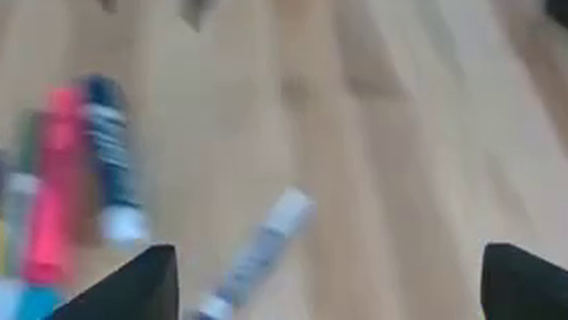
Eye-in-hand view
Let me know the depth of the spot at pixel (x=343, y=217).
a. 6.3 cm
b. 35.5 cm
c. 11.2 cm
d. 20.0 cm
b
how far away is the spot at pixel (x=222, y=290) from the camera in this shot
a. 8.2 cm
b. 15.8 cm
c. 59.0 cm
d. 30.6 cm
d
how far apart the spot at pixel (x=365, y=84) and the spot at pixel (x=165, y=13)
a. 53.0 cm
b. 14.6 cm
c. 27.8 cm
b
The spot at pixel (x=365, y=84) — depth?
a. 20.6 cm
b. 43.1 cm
b
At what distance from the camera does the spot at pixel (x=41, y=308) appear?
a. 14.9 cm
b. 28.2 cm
b
